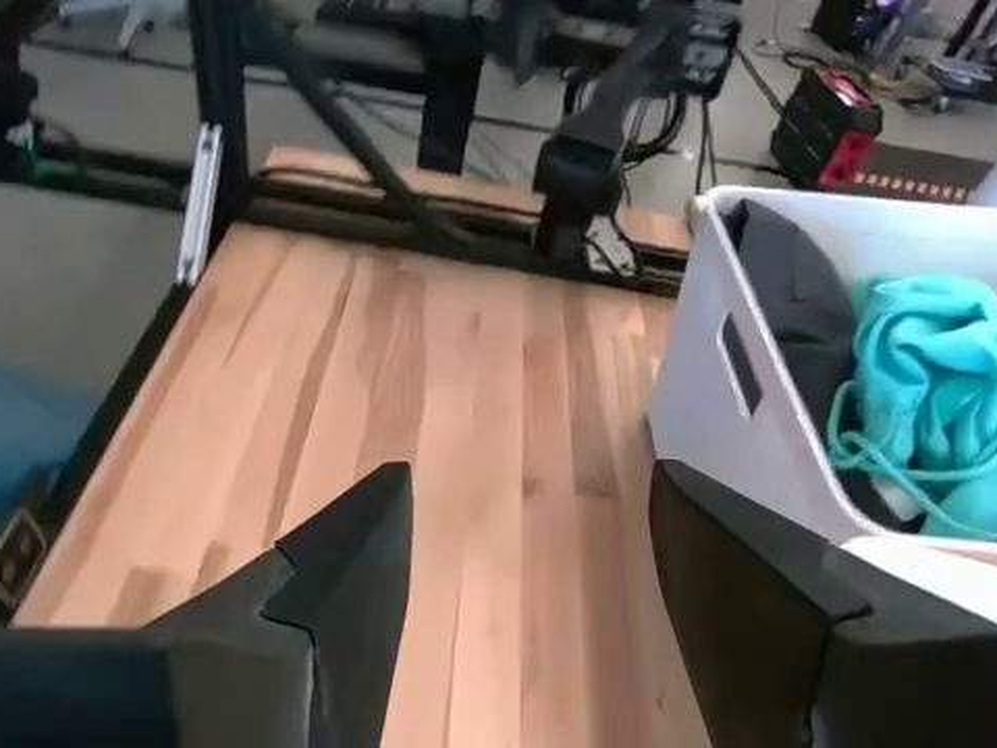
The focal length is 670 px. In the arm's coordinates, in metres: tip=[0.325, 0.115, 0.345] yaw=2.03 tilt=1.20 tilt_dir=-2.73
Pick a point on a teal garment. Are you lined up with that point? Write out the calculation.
Teal garment: pixel (952, 416)
Going straight down, the gripper lands: below the picture
Gap right in the picture: about 0.283 m
Gap up in the picture: about 0.195 m
Picture right, in the arm's axes = (cos(yaw), sin(yaw)) = (cos(2.03), sin(2.03)) = (-0.443, 0.896)
Picture up, in the arm's axes = (-sin(yaw), cos(yaw)) = (-0.896, -0.443)
Move = gap right * picture right + gap up * picture up = 0.283 * (-0.443, 0.896) + 0.195 * (-0.896, -0.443) = (-0.300, 0.167) m
Target = tip + move = (0.325, 0.115) + (-0.300, 0.167) = (0.025, 0.282) m
Length of the move = sqrt((-0.300)^2 + 0.167^2) = 0.343 m
Lined up (within 0.02 m)? 0.343 >= 0.02, so no
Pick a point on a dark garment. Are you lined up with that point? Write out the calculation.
Dark garment: pixel (786, 271)
Going straight down, the gripper lands: below the picture
Gap right in the picture: about 0.238 m
Gap up in the picture: about 0.337 m
Picture right, in the arm's axes = (cos(yaw), sin(yaw)) = (cos(2.03), sin(2.03)) = (-0.443, 0.896)
Picture up, in the arm's axes = (-sin(yaw), cos(yaw)) = (-0.896, -0.443)
Move = gap right * picture right + gap up * picture up = 0.238 * (-0.443, 0.896) + 0.337 * (-0.896, -0.443) = (-0.407, 0.064) m
Target = tip + move = (0.325, 0.115) + (-0.407, 0.064) = (-0.082, 0.179) m
Length of the move = sqrt((-0.407)^2 + 0.064^2) = 0.412 m
Lined up (within 0.02 m)? 0.412 >= 0.02, so no
